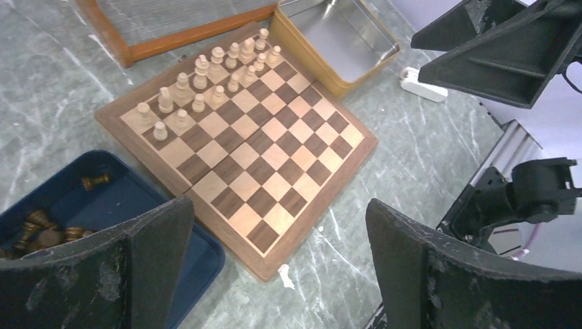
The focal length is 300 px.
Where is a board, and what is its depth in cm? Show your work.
Pixel: (263, 155)
Opposite edges: (172, 67), (323, 213)
Apparent span = √((323 − 172)² + (213 − 67)²) = 210 px
True span ≈ 28.8 cm
Distance from the camera = focal length × true span / apparent span = 300 × 28.8 / 210 = 41.1 cm
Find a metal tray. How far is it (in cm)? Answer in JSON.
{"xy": [346, 34], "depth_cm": 58.8}
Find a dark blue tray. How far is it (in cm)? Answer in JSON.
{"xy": [93, 209], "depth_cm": 33.1}
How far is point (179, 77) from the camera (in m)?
0.358
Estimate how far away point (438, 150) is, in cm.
56.8
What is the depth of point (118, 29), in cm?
42.2
